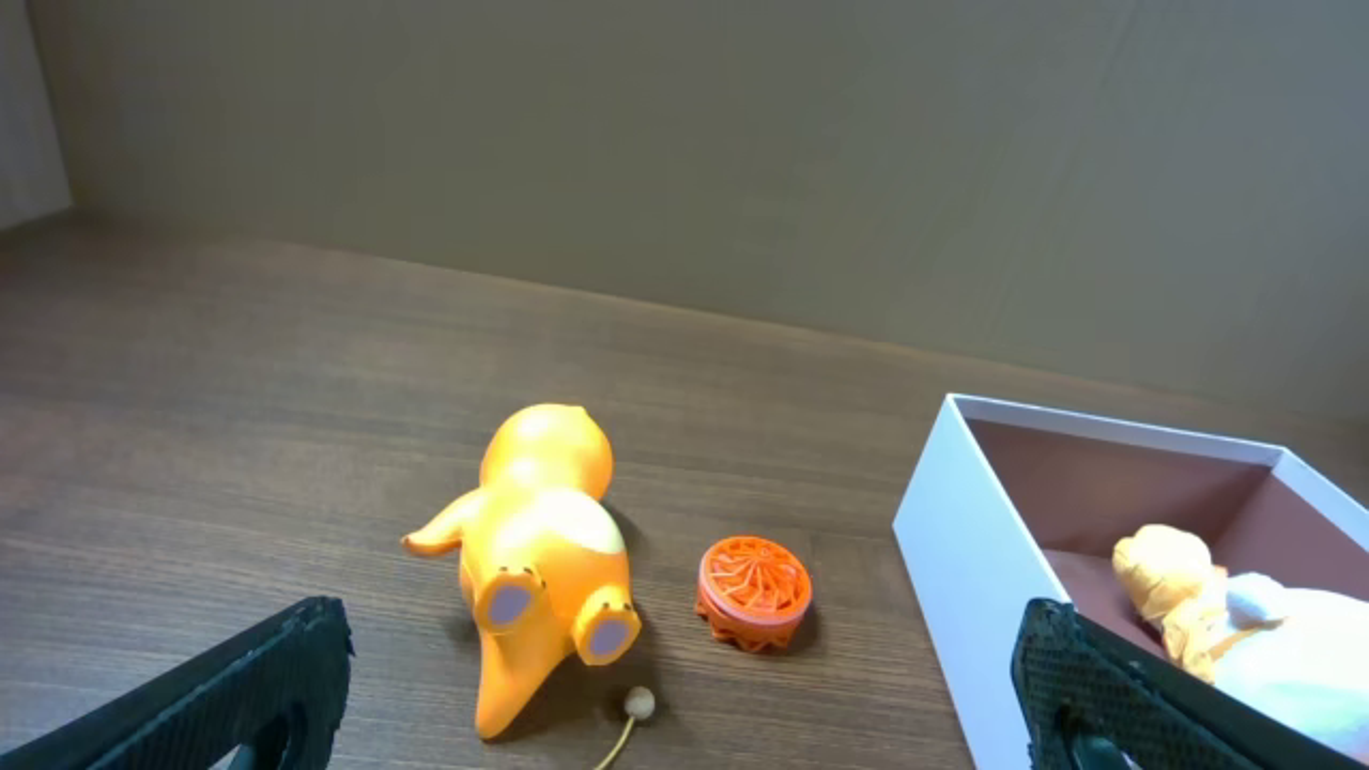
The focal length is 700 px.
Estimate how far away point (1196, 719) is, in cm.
6.3
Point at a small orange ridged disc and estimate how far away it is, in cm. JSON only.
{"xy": [754, 576], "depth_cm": 31.5}
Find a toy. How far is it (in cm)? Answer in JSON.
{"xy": [529, 527], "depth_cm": 25.2}
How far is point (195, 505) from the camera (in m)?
0.327
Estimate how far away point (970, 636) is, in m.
0.293
